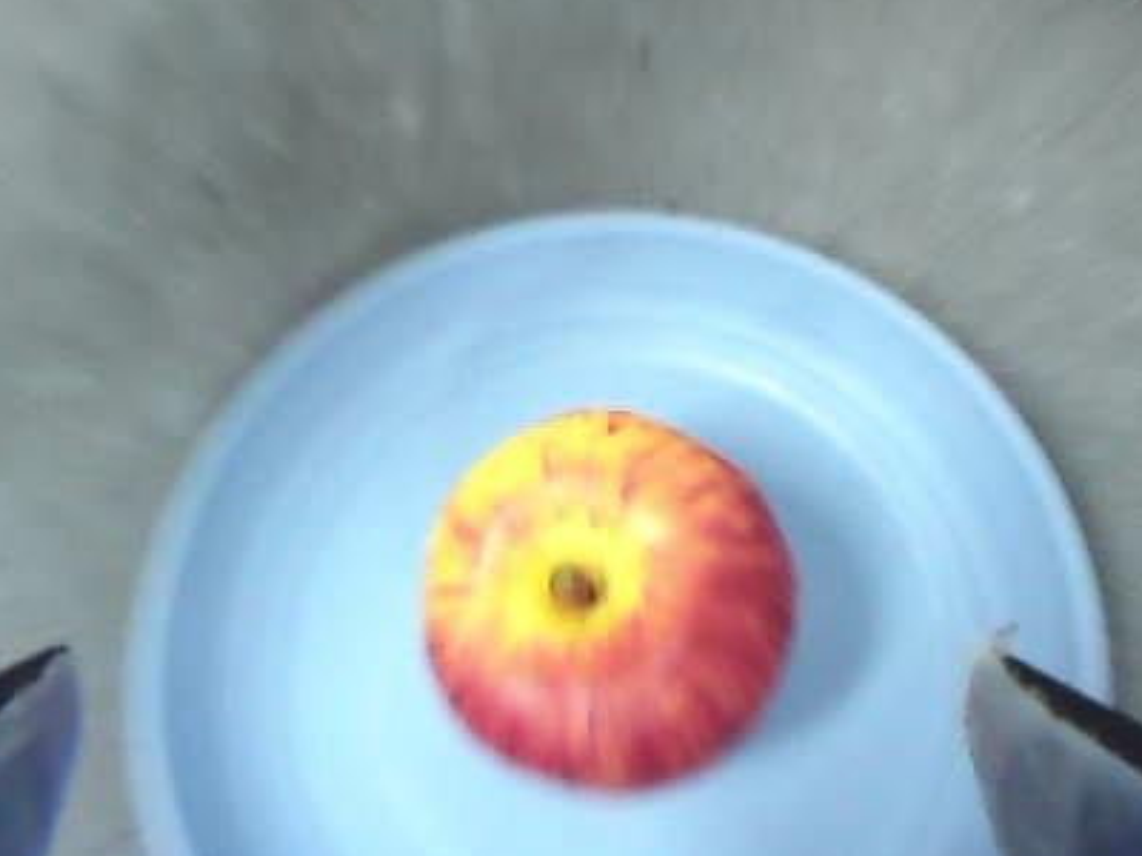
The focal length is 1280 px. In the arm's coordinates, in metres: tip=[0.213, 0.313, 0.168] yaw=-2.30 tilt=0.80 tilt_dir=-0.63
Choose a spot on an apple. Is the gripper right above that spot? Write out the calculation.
Apple: at (609, 606)
Going straight down, the gripper lands at: (607, 854)
Error right in the picture ≈ 0.005 m
Error up in the picture ≈ 0.031 m
Picture right, in the arm's axes = (cos(yaw), sin(yaw)) = (cos(-2.30), sin(-2.30)) = (-0.666, -0.746)
Picture up, in the arm's axes = (-sin(yaw), cos(yaw)) = (0.746, -0.666)
Move = error right * picture right + error up * picture up = 0.005 * (-0.666, -0.746) + 0.031 * (0.746, -0.666) = (0.020, -0.024) m
Goal = tip + move = (0.213, 0.313) + (0.020, -0.024) = (0.233, 0.289) m
Distance to move = sqrt(0.020^2 + (-0.024)^2) = 0.031 m
Lined up (within 0.02 m)? 0.031 >= 0.02, so no
